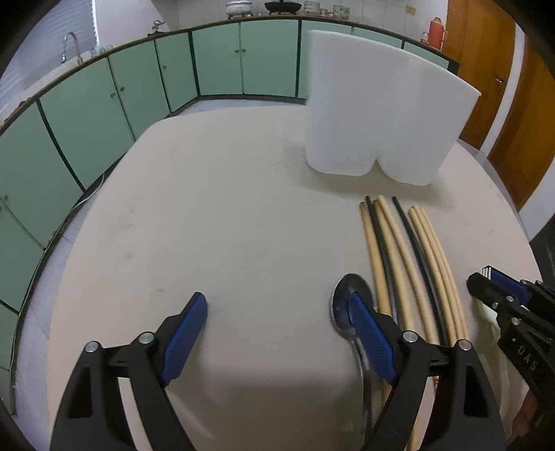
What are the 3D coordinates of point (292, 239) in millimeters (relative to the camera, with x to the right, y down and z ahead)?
(10, 2, 139)

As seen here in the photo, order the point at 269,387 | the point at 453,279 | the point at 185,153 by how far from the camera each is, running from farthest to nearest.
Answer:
the point at 185,153, the point at 453,279, the point at 269,387

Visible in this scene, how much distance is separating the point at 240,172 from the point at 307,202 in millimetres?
65

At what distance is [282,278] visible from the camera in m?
0.124

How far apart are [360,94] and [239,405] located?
0.657 feet

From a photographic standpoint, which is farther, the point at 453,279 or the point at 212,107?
the point at 212,107

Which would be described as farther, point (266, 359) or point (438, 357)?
point (266, 359)

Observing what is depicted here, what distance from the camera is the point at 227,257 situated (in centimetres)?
13.2

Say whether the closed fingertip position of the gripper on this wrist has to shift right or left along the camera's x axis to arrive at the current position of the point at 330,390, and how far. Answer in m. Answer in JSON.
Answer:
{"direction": "right", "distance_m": 0.028}

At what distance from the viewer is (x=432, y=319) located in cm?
10.5

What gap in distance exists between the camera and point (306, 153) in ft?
0.598

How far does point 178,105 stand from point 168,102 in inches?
5.45

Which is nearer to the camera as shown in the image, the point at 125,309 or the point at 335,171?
the point at 125,309

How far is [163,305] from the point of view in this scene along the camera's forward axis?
111mm

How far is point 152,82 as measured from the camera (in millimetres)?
1005

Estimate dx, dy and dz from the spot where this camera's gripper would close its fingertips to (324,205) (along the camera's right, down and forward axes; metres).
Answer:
(0.036, -0.058, 0.026)

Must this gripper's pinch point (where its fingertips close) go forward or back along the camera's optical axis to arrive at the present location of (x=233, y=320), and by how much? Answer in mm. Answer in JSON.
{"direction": "back", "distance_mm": 22}

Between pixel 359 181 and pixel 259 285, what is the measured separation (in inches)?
4.91

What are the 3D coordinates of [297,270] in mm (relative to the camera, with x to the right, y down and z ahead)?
(12, 21, 127)

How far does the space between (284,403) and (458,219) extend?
0.704 feet

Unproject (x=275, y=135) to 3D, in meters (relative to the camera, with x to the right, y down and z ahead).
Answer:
(-0.001, -0.111, 0.216)

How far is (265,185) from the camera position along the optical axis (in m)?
0.168

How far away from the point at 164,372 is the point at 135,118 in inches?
60.99

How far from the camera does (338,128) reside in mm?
141

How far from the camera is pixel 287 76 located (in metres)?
1.309

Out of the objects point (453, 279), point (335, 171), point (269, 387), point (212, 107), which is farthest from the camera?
point (212, 107)

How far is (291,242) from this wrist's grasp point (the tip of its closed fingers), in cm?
3.3
